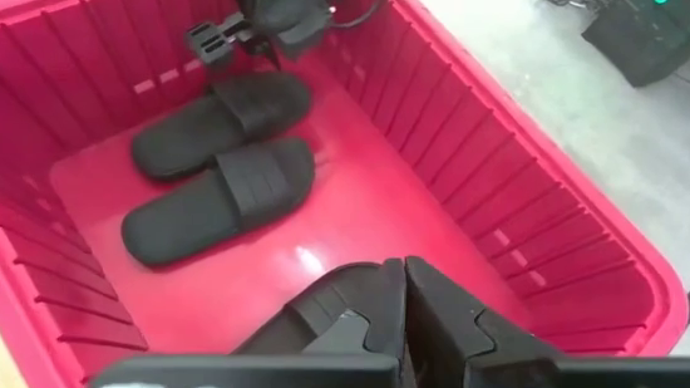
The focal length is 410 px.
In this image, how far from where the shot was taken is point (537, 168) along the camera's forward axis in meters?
0.39

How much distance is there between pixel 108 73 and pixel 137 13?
3.02 inches

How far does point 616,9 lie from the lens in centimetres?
207.2

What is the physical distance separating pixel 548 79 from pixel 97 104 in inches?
82.77

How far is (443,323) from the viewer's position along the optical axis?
6.8cm

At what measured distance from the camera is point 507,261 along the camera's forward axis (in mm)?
495

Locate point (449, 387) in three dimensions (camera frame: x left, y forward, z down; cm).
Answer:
(-1.7, 6.6, 3.2)

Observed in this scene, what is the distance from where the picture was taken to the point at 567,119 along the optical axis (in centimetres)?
193.5

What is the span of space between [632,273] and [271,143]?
422 mm

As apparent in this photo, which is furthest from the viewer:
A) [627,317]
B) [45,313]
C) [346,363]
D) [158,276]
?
[158,276]

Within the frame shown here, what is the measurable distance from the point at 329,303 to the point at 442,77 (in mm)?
270

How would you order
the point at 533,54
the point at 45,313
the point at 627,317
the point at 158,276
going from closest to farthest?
1. the point at 45,313
2. the point at 627,317
3. the point at 158,276
4. the point at 533,54

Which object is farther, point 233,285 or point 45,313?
point 233,285

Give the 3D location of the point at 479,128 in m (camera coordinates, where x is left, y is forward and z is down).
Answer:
(-0.142, 0.424, -0.068)

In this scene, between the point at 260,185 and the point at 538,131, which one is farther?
the point at 260,185

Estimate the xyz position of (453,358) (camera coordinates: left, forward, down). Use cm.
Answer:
(-1.7, 6.4, 2.6)

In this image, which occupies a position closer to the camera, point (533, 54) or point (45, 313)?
point (45, 313)

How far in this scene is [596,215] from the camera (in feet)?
1.19

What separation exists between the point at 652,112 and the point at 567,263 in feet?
7.37

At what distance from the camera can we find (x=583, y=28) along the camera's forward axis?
2.29 meters

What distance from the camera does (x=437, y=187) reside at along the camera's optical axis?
1.780 ft

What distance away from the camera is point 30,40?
376 millimetres

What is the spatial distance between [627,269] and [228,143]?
1.504ft
